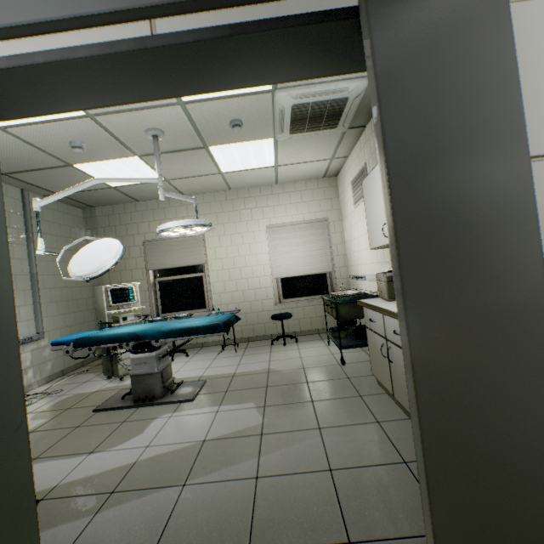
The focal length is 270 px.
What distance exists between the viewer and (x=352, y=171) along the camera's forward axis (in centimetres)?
475

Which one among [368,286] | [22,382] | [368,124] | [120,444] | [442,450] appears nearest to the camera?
[442,450]

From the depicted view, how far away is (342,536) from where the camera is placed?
1.37m

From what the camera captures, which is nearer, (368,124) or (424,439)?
(424,439)

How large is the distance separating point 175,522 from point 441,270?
1.95 metres

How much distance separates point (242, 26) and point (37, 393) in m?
5.37

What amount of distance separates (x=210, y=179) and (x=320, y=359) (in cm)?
375

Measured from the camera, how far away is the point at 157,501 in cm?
174

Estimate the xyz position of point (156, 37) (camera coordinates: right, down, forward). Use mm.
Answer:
(-358, -729, 846)

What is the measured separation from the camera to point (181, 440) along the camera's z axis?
239 cm

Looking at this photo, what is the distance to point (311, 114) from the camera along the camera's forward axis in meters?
3.28

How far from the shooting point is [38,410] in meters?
3.45

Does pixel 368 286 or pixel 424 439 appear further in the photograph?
pixel 368 286

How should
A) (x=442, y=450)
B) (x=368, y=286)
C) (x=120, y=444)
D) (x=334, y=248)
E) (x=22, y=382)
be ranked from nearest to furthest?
(x=442, y=450) → (x=22, y=382) → (x=120, y=444) → (x=368, y=286) → (x=334, y=248)

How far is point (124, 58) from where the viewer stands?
2.86 ft

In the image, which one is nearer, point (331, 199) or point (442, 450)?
point (442, 450)

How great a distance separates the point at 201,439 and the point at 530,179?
8.92 ft

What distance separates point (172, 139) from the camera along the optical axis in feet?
11.8

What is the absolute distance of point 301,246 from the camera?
581cm

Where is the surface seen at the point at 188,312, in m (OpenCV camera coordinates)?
(-1.85, 0.89, 6.00)

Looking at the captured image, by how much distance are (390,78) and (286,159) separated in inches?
162

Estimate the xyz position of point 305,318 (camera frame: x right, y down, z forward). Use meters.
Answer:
(0.72, 0.99, 5.83)

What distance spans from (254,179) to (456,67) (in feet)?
16.1
